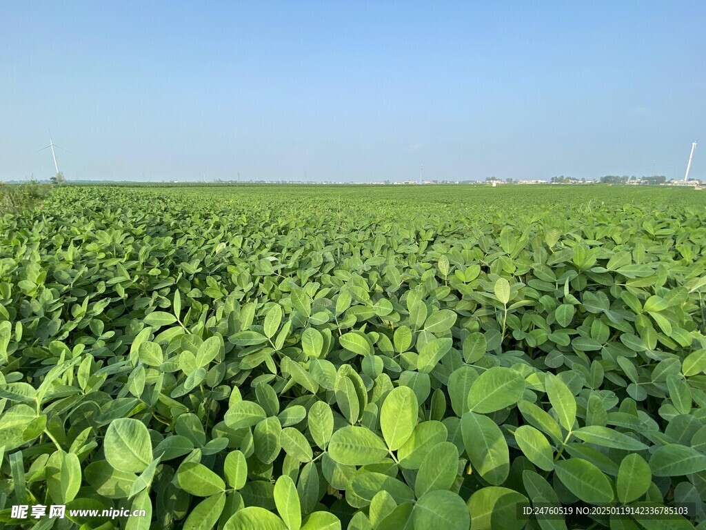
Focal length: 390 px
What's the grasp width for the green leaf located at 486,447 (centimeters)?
2.8 cm
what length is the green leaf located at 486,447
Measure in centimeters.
5.5 cm
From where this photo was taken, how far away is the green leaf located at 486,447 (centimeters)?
27.7 cm
